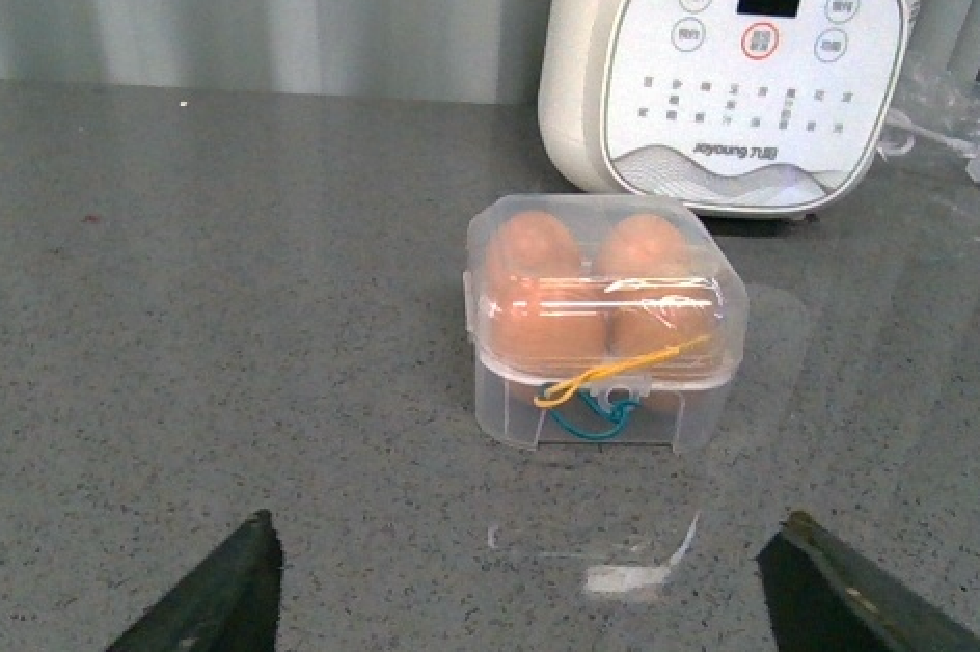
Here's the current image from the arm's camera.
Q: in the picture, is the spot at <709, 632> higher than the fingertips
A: No.
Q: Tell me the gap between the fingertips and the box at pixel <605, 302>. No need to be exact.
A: About 20 centimeters straight-line.
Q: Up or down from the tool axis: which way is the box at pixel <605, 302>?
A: Move down.
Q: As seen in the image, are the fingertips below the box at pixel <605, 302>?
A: Yes.
